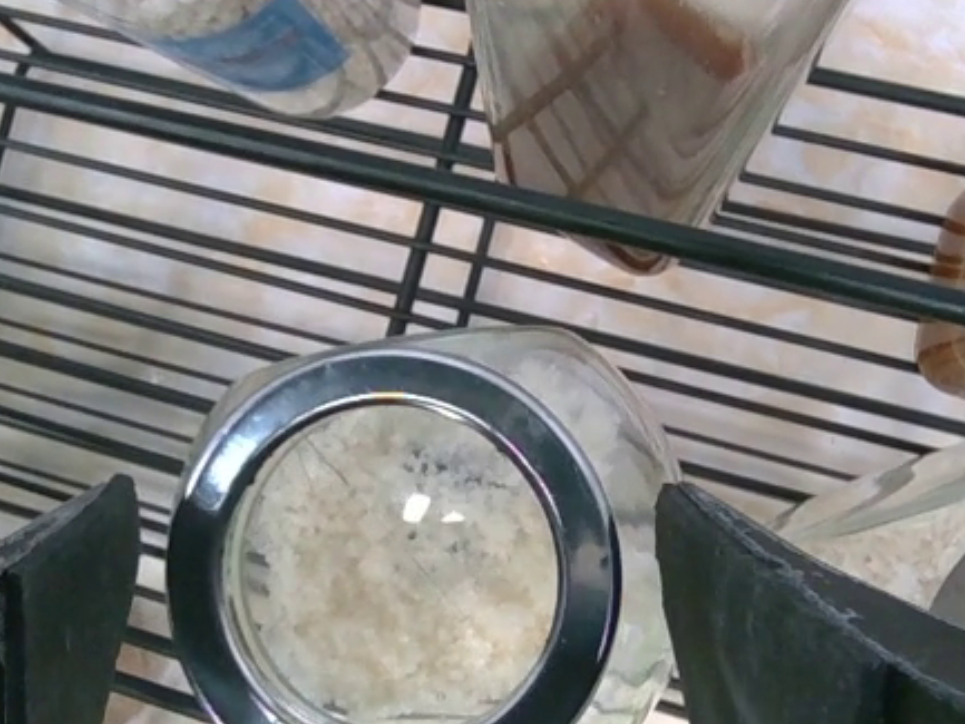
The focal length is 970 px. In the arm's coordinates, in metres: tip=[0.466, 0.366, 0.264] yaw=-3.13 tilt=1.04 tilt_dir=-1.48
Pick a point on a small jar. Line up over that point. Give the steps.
Small jar: pixel (411, 558)
Going straight down, the gripper lands at: (396, 498)
Offset right in the picture ~ 0.002 m
Offset up in the picture ~ -0.009 m
Picture right, in the arm's axes = (cos(yaw), sin(yaw)) = (cos(-3.13), sin(-3.13)) = (-1.000, -0.012)
Picture up, in the arm's axes = (-sin(yaw), cos(yaw)) = (0.012, -1.000)
Move = offset right * picture right + offset up * picture up = 0.002 * (-1.000, -0.012) + (-0.009) * (0.012, -1.000) = (-0.002, 0.009) m
Goal = tip + move = (0.466, 0.366) + (-0.002, 0.009) = (0.464, 0.375) m
Length of the move = sqrt((-0.002)**2 + 0.009**2) = 0.009 m
Lined up before moving (within 0.02 m)? 0.009 < 0.02, so yes
